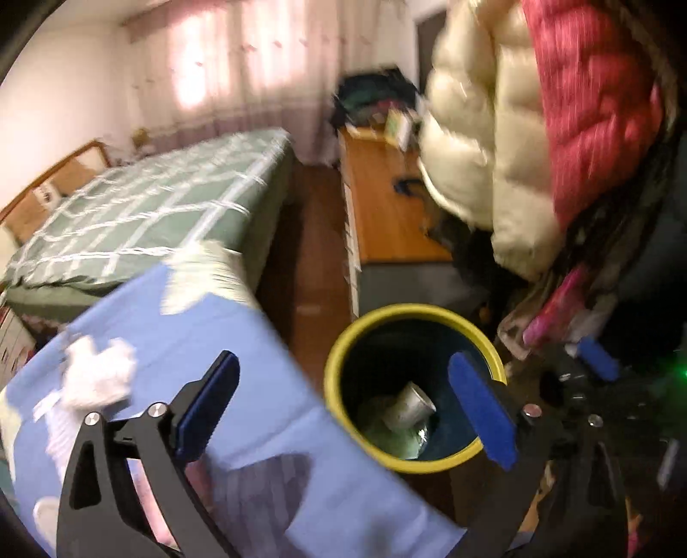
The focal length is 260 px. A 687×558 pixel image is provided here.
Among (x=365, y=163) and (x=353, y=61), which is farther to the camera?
(x=353, y=61)

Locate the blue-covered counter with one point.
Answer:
(241,386)

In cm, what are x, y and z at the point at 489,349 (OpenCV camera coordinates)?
(20.8, 9.3, 32.0)

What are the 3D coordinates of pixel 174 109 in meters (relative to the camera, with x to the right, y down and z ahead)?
(-1.917, -1.999, 2.095)

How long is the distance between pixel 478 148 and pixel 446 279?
0.457 meters

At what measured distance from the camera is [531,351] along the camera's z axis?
327 mm

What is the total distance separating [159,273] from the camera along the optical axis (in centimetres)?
33.6

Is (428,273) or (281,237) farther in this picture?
(281,237)

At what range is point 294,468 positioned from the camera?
188 millimetres

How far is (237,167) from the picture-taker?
1223 mm

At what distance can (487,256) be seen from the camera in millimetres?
430

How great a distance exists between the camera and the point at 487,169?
28.8 centimetres

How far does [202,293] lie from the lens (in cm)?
32.7

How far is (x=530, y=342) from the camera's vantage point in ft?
1.012

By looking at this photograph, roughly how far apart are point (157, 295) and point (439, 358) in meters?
0.453

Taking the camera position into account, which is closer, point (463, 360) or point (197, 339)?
point (463, 360)

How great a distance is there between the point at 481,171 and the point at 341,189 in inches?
87.46

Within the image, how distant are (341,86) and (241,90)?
42.34 inches
